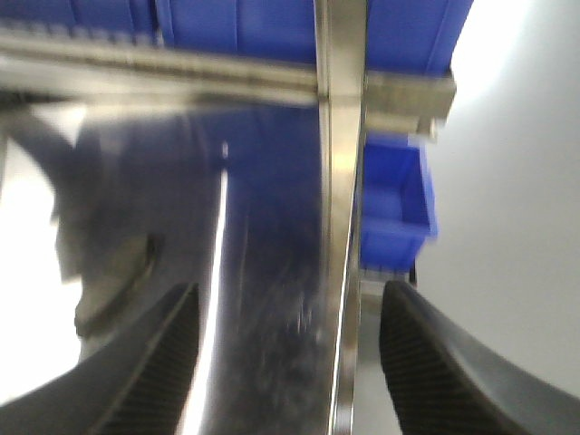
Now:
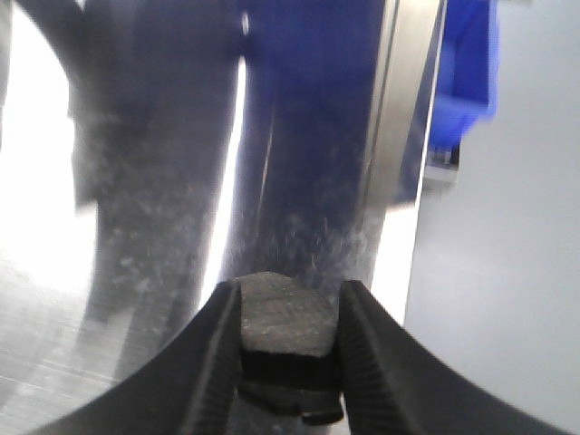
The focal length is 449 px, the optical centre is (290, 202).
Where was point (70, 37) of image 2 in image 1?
[55, 159]
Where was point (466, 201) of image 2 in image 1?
hidden
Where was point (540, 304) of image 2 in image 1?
hidden
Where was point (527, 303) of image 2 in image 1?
hidden
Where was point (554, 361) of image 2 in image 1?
out of view
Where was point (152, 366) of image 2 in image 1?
on the gripper
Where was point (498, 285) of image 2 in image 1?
hidden
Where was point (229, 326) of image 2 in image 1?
on the gripper
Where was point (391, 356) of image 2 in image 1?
on the gripper
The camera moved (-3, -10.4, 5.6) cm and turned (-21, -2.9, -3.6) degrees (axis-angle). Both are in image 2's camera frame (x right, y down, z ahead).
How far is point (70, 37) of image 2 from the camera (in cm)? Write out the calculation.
In image 1: (55, 159)
Lens distortion: small
Without the rotation = (55, 159) rotated by (21, 2.9, 3.6) degrees = (67, -34)
Shift in y = -34 − 37 = -71 px
Pixels from centre = -34 − 202 = -236 px
Depth = (focal length × move down − pixels from centre × move ahead) / shift = (449 × (-10.4) − (-236) × 5.6) / (-71) = (-4669.6 − (-1321.6)) / (-71) = -3348 / (-71) = 47.2 cm
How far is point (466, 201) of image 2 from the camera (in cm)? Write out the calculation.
In image 1: hidden, so can't triangulate
Depth ≈ 114.6 cm
